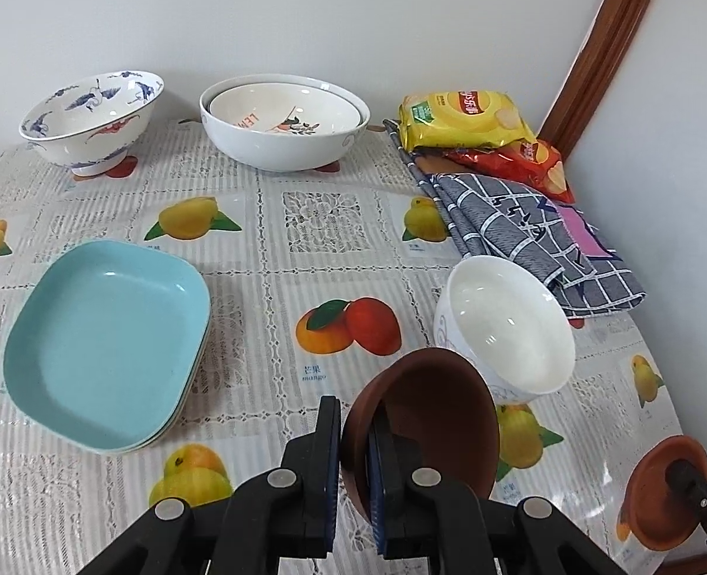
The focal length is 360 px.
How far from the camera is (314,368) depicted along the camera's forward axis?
9.91 inches

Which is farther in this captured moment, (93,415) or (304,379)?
(304,379)

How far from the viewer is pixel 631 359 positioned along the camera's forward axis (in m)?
0.350

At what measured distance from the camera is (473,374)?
0.417ft

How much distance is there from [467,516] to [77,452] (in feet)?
0.773

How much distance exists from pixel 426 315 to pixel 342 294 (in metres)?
0.074

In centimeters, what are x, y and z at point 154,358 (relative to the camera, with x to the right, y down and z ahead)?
(-13.3, 4.5, 21.2)

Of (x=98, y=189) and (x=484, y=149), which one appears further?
(x=484, y=149)

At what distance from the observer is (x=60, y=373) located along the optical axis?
0.597 feet

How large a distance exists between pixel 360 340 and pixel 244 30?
16.66 inches

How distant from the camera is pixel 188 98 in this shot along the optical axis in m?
0.420

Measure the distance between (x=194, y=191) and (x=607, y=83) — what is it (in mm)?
710

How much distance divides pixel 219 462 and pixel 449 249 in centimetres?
29.8

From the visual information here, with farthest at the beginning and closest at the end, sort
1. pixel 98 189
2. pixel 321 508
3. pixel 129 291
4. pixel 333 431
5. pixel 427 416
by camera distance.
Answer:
1. pixel 98 189
2. pixel 129 291
3. pixel 427 416
4. pixel 333 431
5. pixel 321 508

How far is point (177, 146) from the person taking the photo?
387 mm

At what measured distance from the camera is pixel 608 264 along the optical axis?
39.1 centimetres

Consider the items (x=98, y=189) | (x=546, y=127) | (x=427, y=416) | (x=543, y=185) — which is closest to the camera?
(x=427, y=416)

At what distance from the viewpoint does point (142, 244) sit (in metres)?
0.274

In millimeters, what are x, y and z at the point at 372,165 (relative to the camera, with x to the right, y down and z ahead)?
(23, -154, 440)

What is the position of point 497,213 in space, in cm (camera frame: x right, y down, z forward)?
(14.2, -7.5, 33.6)

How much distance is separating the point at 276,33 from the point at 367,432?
0.497m

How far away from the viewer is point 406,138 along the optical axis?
443mm

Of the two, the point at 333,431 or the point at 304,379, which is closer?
the point at 333,431
